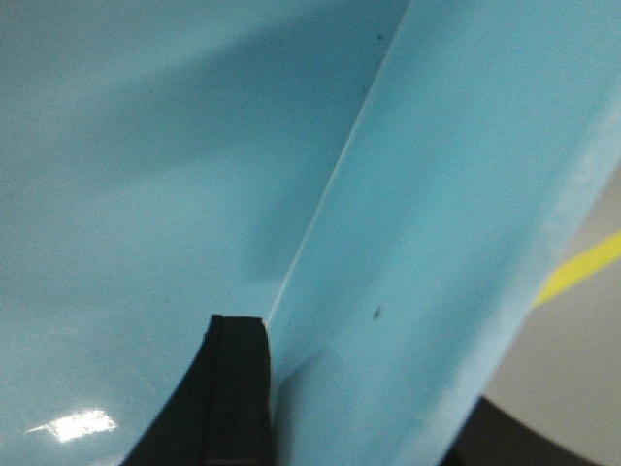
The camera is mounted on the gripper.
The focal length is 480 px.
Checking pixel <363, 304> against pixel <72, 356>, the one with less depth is pixel <363, 304>.
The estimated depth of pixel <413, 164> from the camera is 0.096 m.
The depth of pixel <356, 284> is 0.101 m.
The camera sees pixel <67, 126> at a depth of 0.124 m.
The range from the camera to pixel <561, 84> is 0.062 m.
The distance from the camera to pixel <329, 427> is 0.085 m.
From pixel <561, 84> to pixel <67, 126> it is 0.113 m.
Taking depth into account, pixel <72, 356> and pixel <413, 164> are 0.121 m apart.
